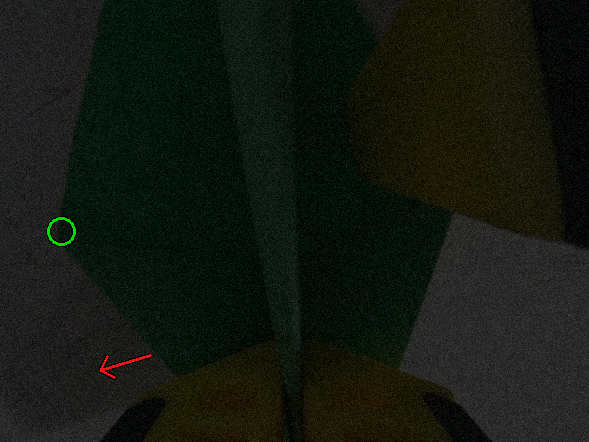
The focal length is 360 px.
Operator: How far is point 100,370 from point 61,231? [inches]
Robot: approx. 1.4 in
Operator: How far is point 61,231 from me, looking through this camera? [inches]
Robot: approx. 3.3 in
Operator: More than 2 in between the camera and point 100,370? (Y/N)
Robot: Y
